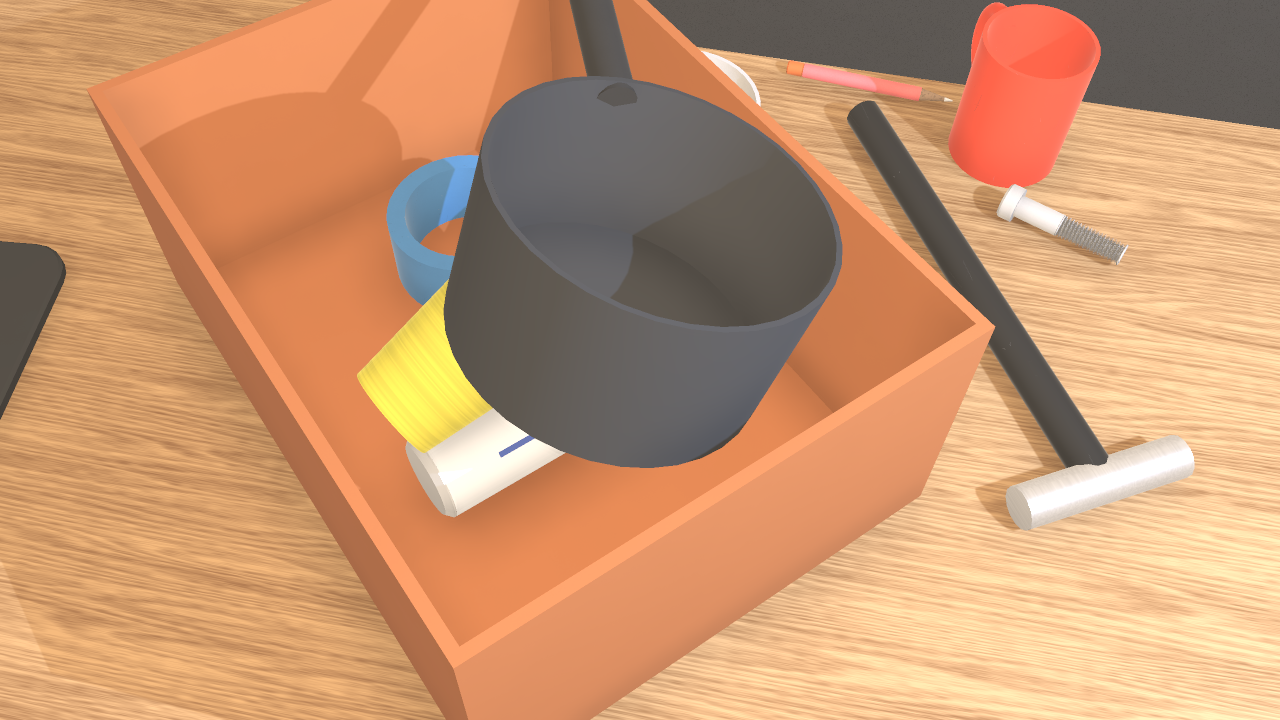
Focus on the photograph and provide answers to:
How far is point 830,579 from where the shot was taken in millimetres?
686

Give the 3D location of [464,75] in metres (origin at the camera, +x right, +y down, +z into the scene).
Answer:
(-0.119, -0.192, 0.813)

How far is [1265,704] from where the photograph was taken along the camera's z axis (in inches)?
25.59

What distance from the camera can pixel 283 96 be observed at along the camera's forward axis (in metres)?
0.73

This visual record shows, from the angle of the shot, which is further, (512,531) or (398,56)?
(398,56)

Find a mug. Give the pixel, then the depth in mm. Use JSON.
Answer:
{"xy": [1015, 106], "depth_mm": 805}

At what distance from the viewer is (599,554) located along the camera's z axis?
2.260 feet

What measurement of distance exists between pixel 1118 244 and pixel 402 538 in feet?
1.67

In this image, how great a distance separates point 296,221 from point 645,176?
0.982 feet

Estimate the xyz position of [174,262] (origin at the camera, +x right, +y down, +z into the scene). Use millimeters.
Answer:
(-282, -59, 727)

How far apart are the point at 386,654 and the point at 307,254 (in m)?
0.29

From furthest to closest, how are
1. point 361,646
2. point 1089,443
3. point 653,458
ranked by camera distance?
point 1089,443 → point 361,646 → point 653,458

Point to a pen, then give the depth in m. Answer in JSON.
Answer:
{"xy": [862, 82], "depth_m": 0.912}

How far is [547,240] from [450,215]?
0.21 metres

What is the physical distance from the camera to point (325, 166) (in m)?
0.80

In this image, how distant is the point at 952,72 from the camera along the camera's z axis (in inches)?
52.88

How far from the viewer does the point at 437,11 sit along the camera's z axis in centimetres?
76.0

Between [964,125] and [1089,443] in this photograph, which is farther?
[964,125]

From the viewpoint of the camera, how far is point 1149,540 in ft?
2.31
